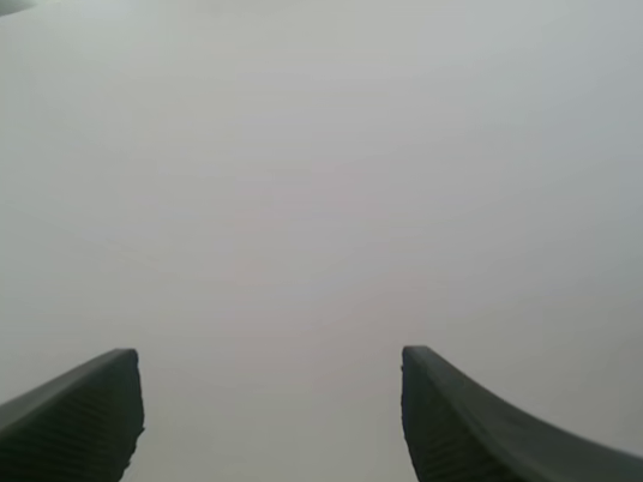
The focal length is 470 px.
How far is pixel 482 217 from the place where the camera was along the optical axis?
0.31m

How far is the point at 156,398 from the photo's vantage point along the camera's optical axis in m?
0.31

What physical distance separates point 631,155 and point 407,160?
14.5 cm

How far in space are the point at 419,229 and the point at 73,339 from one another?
0.23 metres

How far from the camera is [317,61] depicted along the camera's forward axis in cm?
30.4

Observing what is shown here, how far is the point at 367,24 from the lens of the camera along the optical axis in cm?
30.3

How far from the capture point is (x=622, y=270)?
0.996 feet

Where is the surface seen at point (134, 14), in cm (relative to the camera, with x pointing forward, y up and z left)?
(31.6, 15.3, 12.6)

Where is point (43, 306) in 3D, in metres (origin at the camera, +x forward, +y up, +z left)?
(0.296, -0.042, 0.178)

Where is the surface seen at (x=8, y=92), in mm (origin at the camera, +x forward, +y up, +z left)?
(315, 100, 212)

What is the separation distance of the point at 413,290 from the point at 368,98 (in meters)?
0.13

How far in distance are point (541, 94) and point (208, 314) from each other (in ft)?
0.85

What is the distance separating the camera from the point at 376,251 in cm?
30.3

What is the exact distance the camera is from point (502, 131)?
0.995ft

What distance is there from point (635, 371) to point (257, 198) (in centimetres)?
27.2

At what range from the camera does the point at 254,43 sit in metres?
0.31

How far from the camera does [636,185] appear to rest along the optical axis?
0.30 metres

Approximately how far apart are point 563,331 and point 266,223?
0.21 meters
